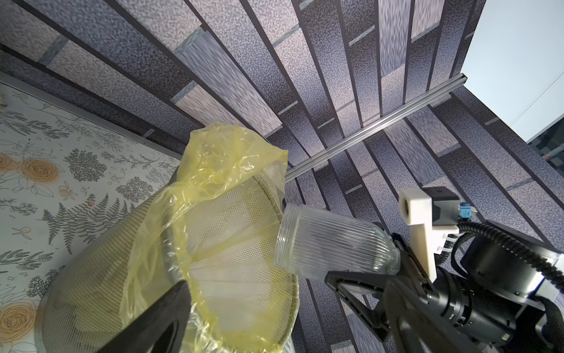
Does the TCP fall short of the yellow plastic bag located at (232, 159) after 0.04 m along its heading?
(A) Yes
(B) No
A
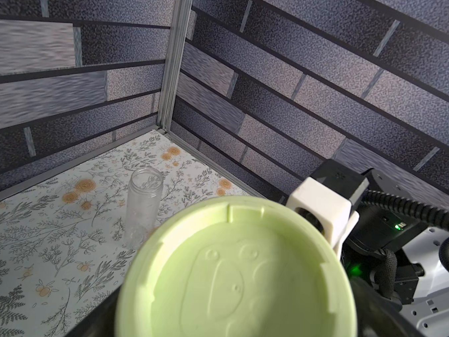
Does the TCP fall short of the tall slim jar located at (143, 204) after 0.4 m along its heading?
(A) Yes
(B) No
B
